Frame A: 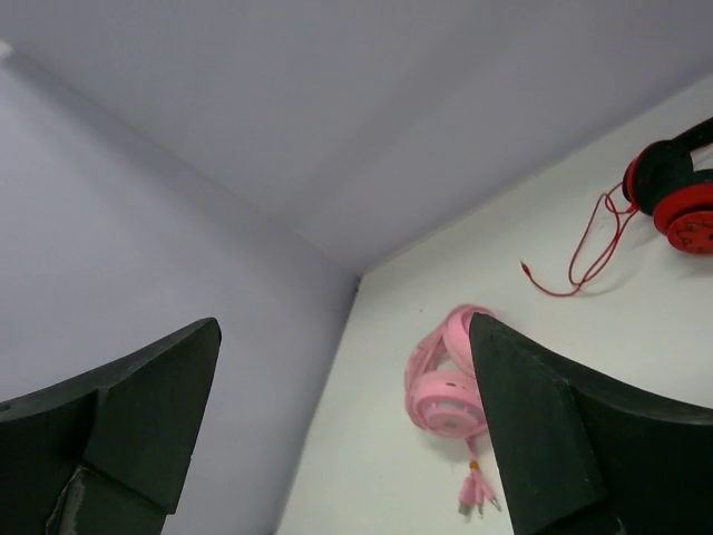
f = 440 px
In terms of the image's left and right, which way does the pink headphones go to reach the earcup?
Right

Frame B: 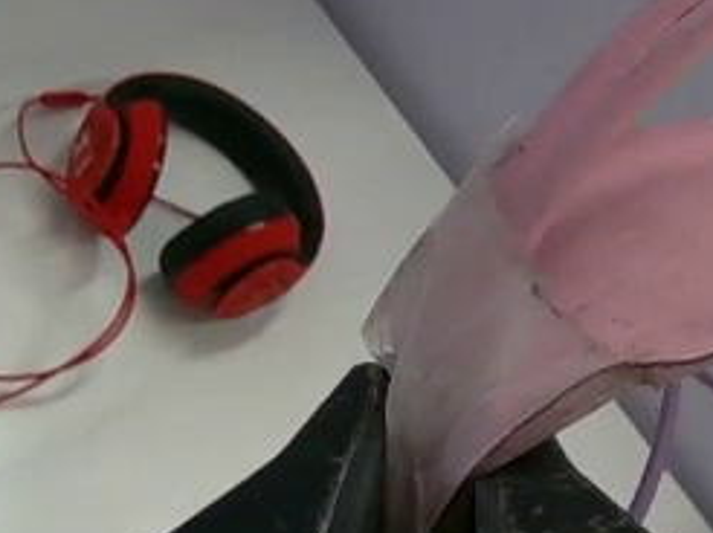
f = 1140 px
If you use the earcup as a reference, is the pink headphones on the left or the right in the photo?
Right

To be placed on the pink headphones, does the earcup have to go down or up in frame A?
Down

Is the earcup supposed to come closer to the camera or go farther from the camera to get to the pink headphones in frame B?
Closer

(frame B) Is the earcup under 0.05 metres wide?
No

